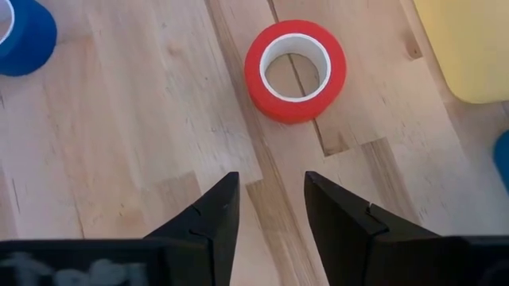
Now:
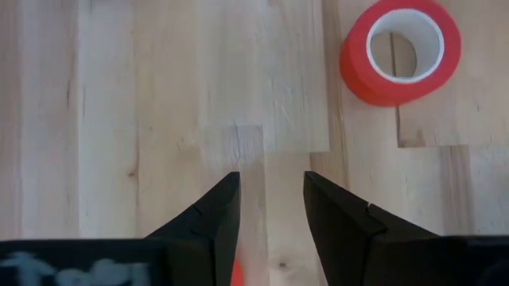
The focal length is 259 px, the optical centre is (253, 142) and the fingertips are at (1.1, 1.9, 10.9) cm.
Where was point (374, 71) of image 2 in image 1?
[274, 97]
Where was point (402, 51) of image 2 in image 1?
[303, 67]
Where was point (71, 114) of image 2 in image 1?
[5, 212]
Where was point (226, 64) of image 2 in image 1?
[145, 123]
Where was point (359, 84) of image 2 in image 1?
[267, 112]
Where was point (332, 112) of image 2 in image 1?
[255, 140]
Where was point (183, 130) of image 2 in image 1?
[121, 197]
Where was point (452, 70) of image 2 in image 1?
[343, 77]
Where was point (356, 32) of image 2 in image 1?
[249, 67]
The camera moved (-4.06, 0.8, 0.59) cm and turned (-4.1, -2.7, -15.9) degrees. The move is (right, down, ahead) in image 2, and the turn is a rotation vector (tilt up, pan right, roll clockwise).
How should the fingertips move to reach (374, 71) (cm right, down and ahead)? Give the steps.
Same point in image 1: (274, 97)
Lens distortion: small
Without the rotation = (274, 97) rotated by (4.1, 2.7, 15.9) degrees = (301, 87)
Shift in x = 301 - 374 = -73 px
Pixels from centre = 301 - 253 = 48 px
Depth = (focal length * move right - pixels from centre * move ahead) / shift = (259 * (-4.06) - 48 * 0.59) / (-73) = (-1051.54 - 28.32) / (-73) = -1079.86 / (-73) = 14.8 cm
Right of the camera = (x - centre x) * depth / focal length = (374 - 253) * 14.8 / 259 = 6.9 cm
Down from the camera = (y - centre y) * depth / focal length = (71 - 142) * 14.8 / 259 = -4.1 cm
From the fingertips = (right, down, depth) - fingertips = (6.9, -4.1, 14.8) - (1.1, 1.9, 10.9) = (5.8, -6.0, 3.9) cm
Would the fingertips close on that exact spot? no
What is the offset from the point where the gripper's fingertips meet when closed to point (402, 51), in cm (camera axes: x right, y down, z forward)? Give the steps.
Same point in image 1: (303, 67)
Lens distortion: small
Without the rotation = (303, 67) rotated by (4.1, 2.7, 15.9) degrees = (339, 65)
Shift in x = 339 - 402 = -63 px
Pixels from centre = 339 - 253 = 86 px
Depth = (focal length * move right - pixels from centre * move ahead) / shift = (259 * (-4.06) - 86 * 0.59) / (-63) = (-1051.54 - 50.74) / (-63) = -1102.28 / (-63) = 17.5 cm
Right of the camera ~ 10.2 cm
Down from the camera ~ -6.3 cm
From the fingertips = (right, down, depth) - fingertips = (10.2, -6.3, 17.5) - (1.1, 1.9, 10.9) = (9.1, -8.2, 6.6) cm
Would the fingertips close on that exact spot? no
